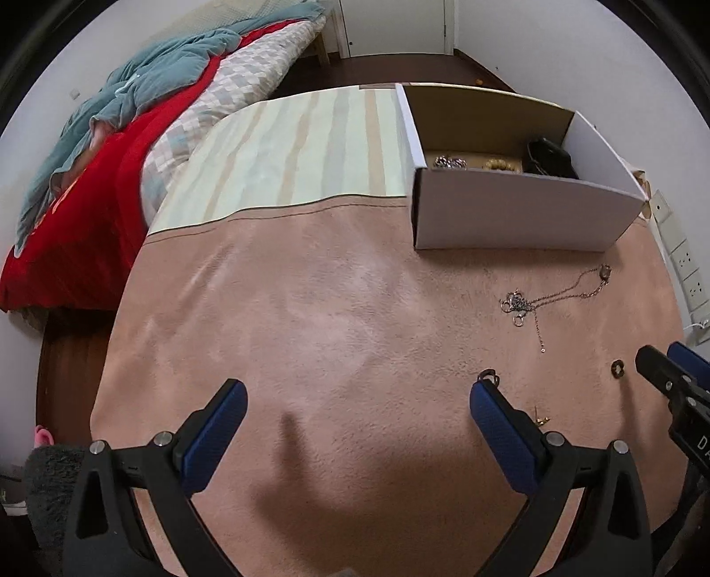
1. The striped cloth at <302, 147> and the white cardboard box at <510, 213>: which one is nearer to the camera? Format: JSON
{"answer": "white cardboard box"}
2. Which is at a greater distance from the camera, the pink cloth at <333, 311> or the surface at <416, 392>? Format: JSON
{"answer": "pink cloth at <333, 311>"}
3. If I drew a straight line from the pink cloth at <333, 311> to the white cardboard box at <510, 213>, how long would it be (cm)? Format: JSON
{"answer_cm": 12.4}
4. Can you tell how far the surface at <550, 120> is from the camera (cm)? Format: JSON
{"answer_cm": 16.1}
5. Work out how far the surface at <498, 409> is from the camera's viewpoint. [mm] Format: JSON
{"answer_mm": 85}
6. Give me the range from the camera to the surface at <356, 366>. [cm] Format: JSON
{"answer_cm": 15.2}
